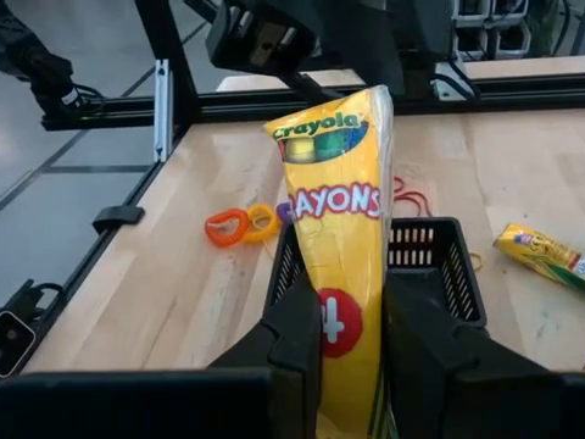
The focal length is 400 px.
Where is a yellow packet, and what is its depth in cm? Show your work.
Location: (558, 262)
Edges: (549, 277), (564, 245)
Size in the image = sqrt((564 - 549)^2 + (277 - 245)^2) = 35 px
Physical size: about 3.0 cm
Depth = focal length * physical size / size in the image = 400 * 3.0 / 35 = 34.3 cm
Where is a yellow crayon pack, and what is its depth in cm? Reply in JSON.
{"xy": [334, 138], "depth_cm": 10.1}
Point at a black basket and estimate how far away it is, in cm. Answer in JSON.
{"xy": [429, 260], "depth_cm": 36.4}
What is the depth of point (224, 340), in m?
0.34
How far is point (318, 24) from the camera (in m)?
0.15
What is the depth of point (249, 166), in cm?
53.8
